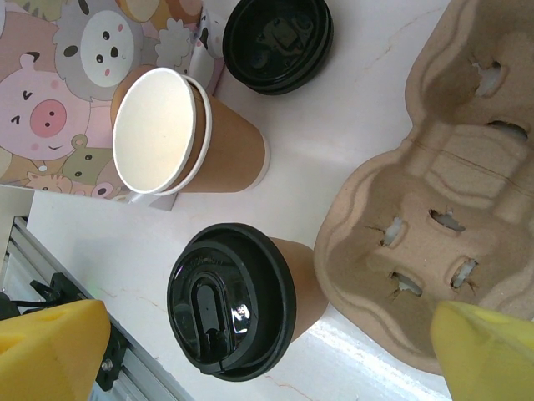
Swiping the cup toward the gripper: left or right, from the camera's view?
Right.
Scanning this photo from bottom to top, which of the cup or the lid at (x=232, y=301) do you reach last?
The cup.
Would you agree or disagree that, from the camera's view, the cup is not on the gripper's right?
Agree.
